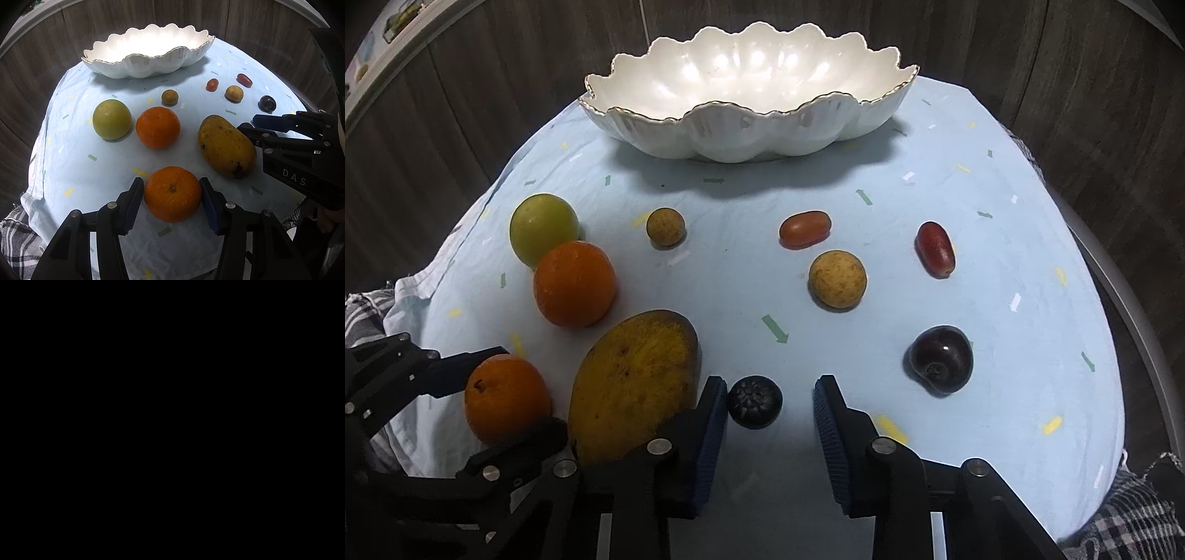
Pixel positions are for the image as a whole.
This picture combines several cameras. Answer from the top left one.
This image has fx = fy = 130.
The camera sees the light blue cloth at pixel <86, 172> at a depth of 13.2 centimetres.
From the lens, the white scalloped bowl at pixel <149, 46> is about 29.0 centimetres away.
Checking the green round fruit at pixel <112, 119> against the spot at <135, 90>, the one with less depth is the green round fruit at pixel <112, 119>.
